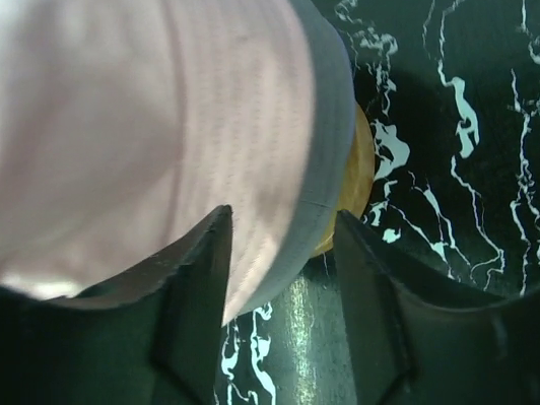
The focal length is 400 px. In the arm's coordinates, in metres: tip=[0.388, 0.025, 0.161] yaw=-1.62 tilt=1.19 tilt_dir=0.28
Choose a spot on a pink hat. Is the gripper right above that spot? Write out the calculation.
Pink hat: pixel (143, 85)
Going straight down, the gripper lands at: (424, 228)
Gap right in the image ≈ -0.031 m
Gap up in the image ≈ 0.049 m
Image right, in the arm's axes = (cos(yaw), sin(yaw)) = (cos(-1.62), sin(-1.62)) = (-0.049, -0.999)
Image up, in the arm's axes = (-sin(yaw), cos(yaw)) = (0.999, -0.049)
Move = gap right × image right + gap up × image up = -0.031 × (-0.049, -0.999) + 0.049 × (0.999, -0.049) = (0.050, 0.029) m
Goal = tip + move = (0.388, 0.025) + (0.050, 0.029) = (0.438, 0.054) m
Distance to move = √(0.050² + 0.029²) = 0.058 m
Lined up (within 0.02 m)? 0.058 ≥ 0.02, so no
